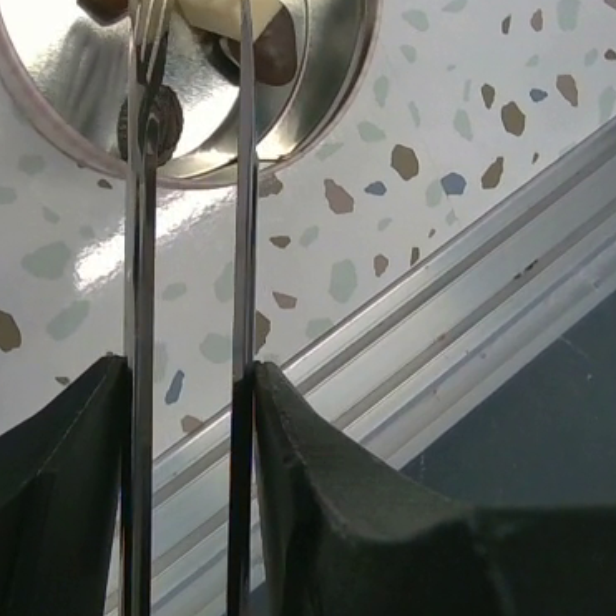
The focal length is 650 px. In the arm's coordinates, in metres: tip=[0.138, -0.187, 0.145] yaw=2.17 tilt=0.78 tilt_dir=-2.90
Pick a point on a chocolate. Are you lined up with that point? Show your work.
Chocolate: pixel (276, 45)
Where the gripper would land if lowered vertically: (94, 281)
Gap right in the picture ≈ 0.067 m
Gap up in the picture ≈ 0.096 m
Picture right, in the arm's axes = (cos(yaw), sin(yaw)) = (cos(2.17), sin(2.17)) = (-0.564, 0.826)
Picture up, in the arm's axes = (-sin(yaw), cos(yaw)) = (-0.826, -0.564)
Move = gap right × picture right + gap up × picture up = 0.067 × (-0.564, 0.826) + 0.096 × (-0.826, -0.564) = (-0.117, 0.001) m
New position = tip + move = (0.138, -0.187) + (-0.117, 0.001) = (0.021, -0.186) m
Distance to move = √((-0.117)² + 0.001²) = 0.117 m
Lined up (within 0.02 m)? 0.117 ≥ 0.02, so no
